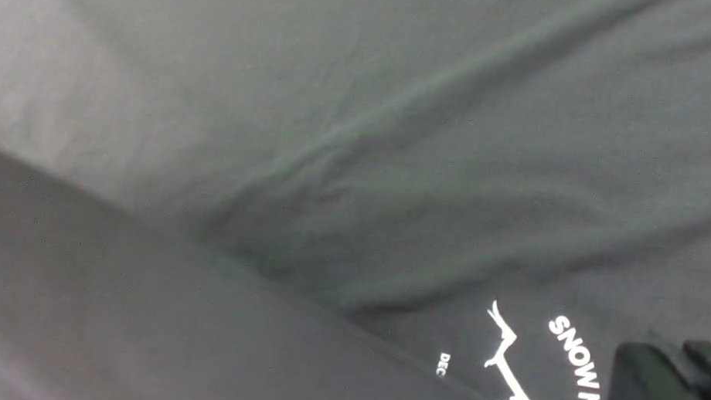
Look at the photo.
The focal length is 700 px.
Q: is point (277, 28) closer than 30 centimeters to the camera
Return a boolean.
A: false
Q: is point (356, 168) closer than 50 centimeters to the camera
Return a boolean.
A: true
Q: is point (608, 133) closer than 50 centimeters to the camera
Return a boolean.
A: true
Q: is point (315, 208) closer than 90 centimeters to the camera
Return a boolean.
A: true
